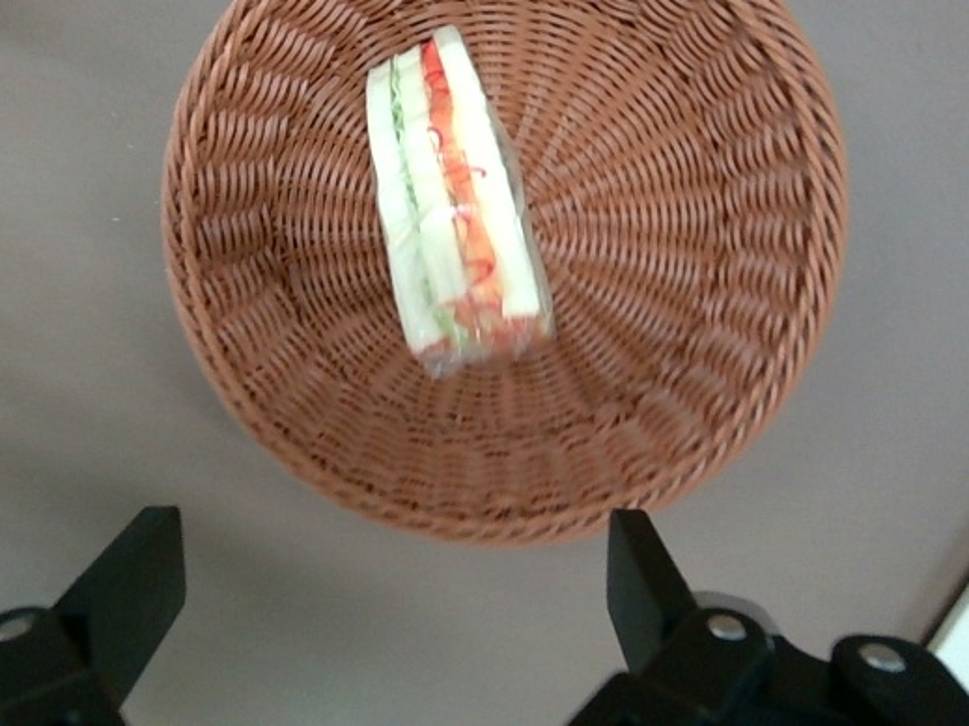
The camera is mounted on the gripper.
<question>Where in the image can you see the basket? It may not be in the frame, in which case answer "missing".</question>
<answer>(693, 202)</answer>
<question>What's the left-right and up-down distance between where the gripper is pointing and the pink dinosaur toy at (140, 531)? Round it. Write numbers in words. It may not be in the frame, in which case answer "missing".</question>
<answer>missing</answer>
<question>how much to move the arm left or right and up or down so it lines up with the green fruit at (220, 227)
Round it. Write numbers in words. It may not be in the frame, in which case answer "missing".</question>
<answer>missing</answer>
<question>Up or down from the gripper's aim in the wrist cam: how far to the sandwich at (454, 195)? Round it. Write numbers in words. It may not be in the frame, in which case answer "missing".</question>
<answer>up seven centimetres</answer>
